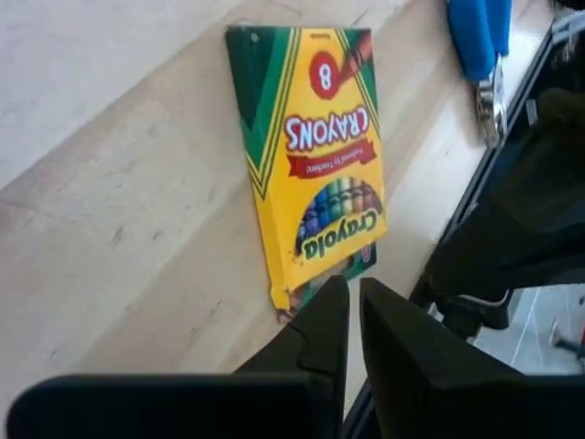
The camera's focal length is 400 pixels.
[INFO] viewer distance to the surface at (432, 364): 6.0 centimetres.
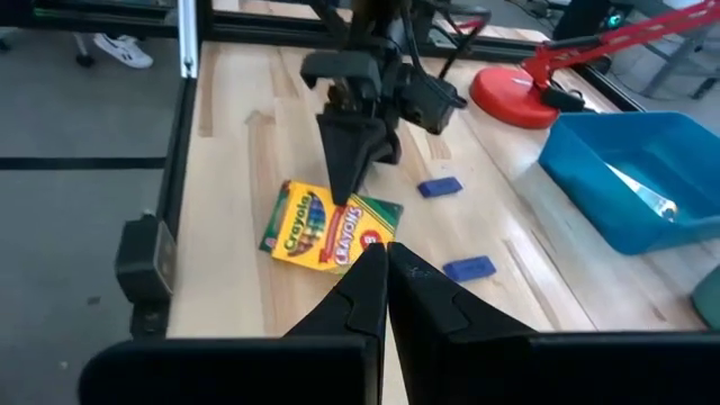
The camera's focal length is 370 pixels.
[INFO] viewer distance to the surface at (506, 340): 4.4 centimetres.
